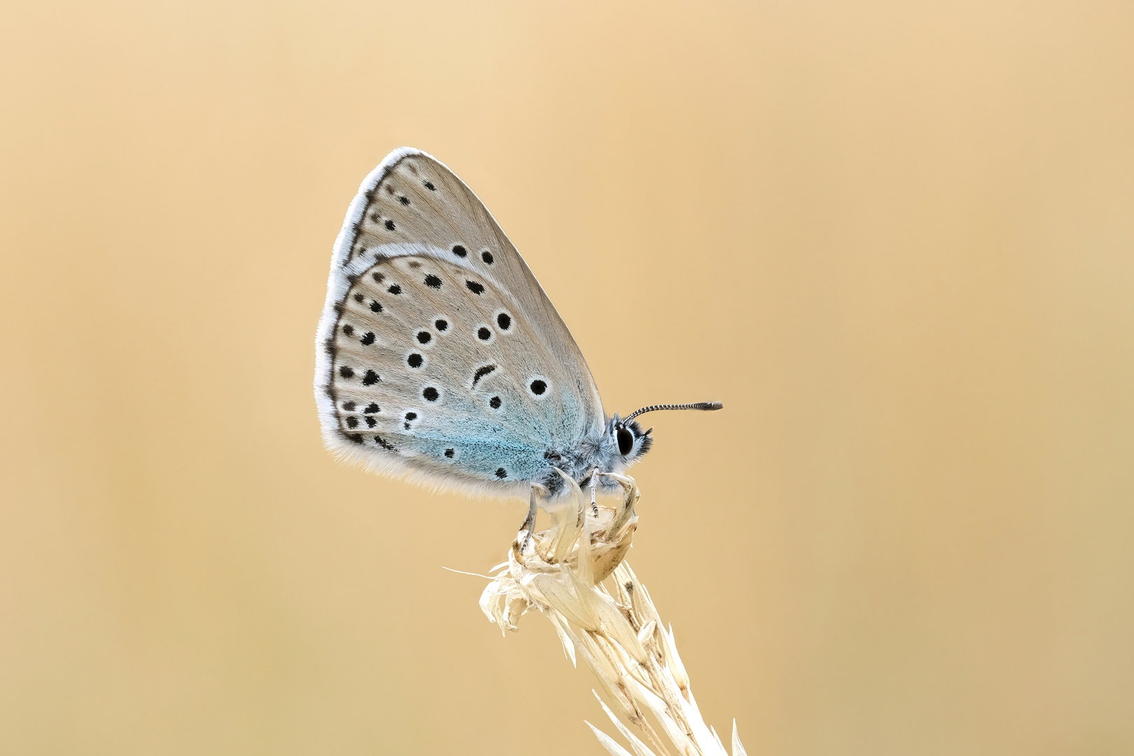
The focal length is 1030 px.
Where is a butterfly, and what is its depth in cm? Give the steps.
Pixel: (455, 352)
Edges: (350, 209), (564, 491)
Size in the image = √((564 - 350)² + (491 - 209)²) = 354 px
Actual size ≈ 2.1 cm
Depth = focal length · actual size / size in the image = 1030 · 2.1 / 354 = 6.1 cm
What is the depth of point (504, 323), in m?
0.060
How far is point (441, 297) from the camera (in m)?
0.060
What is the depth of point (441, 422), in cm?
6.1
